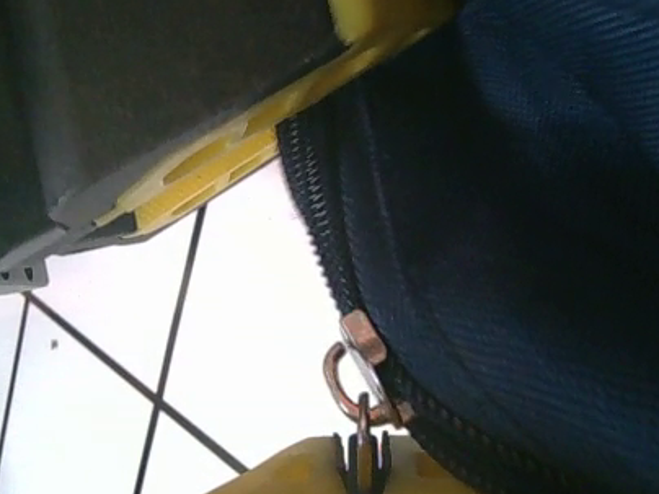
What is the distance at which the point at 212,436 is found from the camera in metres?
0.210

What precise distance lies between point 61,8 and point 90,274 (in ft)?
0.674

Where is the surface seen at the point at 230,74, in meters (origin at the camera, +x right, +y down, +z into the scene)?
(-0.010, -0.018, 0.068)

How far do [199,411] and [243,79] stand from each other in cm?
16.6

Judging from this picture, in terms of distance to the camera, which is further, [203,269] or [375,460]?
[203,269]

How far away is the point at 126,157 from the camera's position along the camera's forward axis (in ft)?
0.215

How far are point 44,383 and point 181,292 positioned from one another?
0.102 metres

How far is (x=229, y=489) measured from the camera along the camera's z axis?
76 mm

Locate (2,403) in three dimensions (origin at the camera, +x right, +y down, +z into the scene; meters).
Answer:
(-0.152, 0.073, 0.304)

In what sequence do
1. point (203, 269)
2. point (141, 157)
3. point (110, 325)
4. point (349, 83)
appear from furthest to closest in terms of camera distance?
point (110, 325)
point (203, 269)
point (349, 83)
point (141, 157)

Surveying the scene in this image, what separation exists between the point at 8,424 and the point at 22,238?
10.64 inches

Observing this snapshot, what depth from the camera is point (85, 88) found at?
0.065 metres

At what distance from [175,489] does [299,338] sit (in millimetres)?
81

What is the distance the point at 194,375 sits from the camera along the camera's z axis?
21.6 centimetres

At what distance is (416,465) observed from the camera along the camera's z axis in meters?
0.081

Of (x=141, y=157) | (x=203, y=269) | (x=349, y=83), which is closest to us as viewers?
(x=141, y=157)

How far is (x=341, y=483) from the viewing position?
0.253 ft

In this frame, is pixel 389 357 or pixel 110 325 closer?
pixel 389 357

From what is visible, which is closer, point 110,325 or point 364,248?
point 364,248

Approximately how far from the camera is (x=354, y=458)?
0.272 ft

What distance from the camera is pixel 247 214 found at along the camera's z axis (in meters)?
0.200

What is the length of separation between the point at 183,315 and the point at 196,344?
0.012m

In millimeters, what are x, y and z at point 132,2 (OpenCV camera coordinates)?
(-20, -25, 67)
